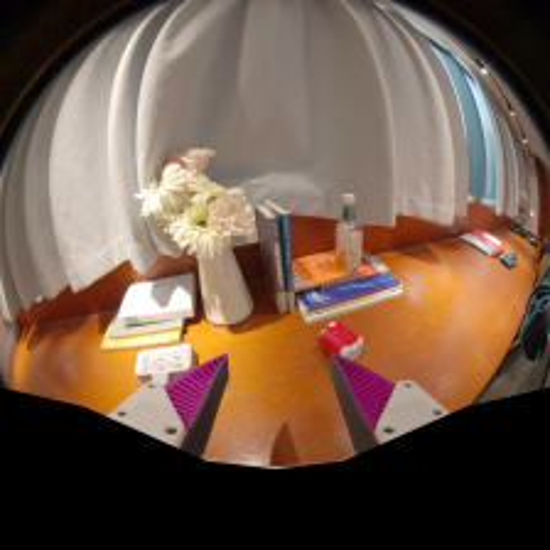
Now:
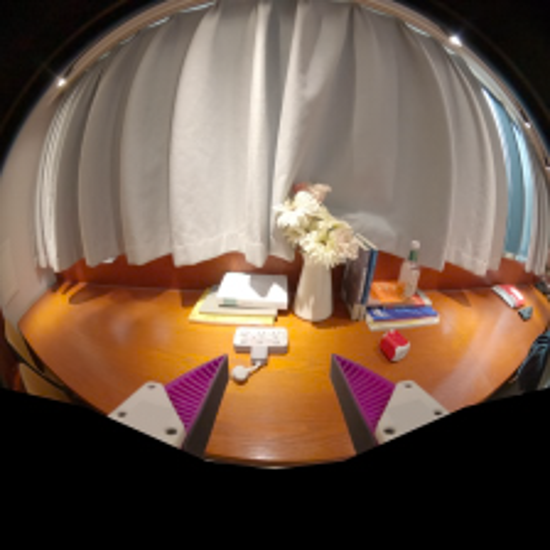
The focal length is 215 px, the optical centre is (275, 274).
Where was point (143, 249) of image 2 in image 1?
[51, 281]
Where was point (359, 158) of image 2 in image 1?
[253, 108]
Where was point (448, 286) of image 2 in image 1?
[406, 243]
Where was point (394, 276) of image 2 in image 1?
[329, 244]
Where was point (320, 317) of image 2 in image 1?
[236, 319]
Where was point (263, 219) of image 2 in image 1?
[133, 214]
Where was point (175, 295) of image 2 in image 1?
[95, 321]
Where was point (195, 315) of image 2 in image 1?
[106, 342]
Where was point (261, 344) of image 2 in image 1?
[162, 371]
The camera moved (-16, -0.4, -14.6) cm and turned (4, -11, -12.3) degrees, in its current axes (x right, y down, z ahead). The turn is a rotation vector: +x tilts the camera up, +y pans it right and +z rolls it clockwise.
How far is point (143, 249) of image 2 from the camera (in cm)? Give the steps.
In image 1: (51, 281)
Lens distortion: too large to triangulate
Estimated depth ≈ 64.9 cm
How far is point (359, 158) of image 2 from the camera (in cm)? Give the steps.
In image 1: (253, 108)
Lens distortion: too large to triangulate
Estimated depth ≈ 59.0 cm
